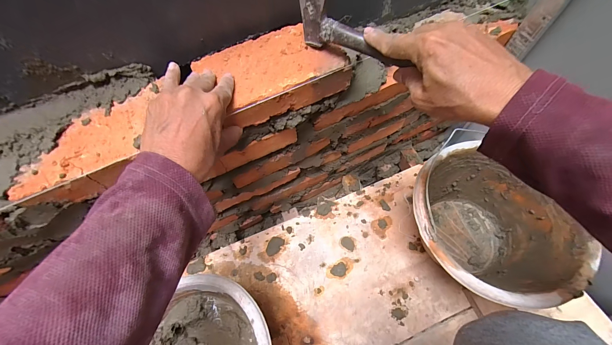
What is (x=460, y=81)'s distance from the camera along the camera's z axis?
0.699ft

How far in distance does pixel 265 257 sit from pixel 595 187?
516 millimetres

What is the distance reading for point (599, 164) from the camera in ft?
0.569

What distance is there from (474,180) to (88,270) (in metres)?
0.601

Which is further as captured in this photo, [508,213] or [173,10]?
[508,213]

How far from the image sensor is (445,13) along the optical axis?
46.6 centimetres

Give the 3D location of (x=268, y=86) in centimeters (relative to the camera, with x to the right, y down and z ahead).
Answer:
(-4.6, -10.5, 32.0)

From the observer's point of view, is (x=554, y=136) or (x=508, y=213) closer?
(x=554, y=136)

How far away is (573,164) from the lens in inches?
7.21

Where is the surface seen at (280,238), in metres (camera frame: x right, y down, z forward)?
(-0.057, 0.147, 0.587)

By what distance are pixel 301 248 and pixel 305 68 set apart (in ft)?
1.256

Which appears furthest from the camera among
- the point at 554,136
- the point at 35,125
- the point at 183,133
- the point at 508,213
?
the point at 508,213

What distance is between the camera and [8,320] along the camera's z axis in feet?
0.511

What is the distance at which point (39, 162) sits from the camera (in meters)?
0.294

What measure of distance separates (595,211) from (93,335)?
361 millimetres

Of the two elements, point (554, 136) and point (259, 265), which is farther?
point (259, 265)

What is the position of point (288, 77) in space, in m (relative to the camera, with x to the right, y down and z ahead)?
(-0.021, -0.117, 0.324)

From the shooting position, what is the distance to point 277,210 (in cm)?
63.5

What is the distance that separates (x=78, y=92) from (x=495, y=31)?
0.627 metres

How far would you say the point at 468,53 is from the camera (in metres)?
0.212

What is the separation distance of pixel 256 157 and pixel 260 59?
144 mm

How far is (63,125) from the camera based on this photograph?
1.017 ft

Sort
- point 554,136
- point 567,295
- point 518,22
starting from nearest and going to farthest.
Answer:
point 554,136 → point 567,295 → point 518,22
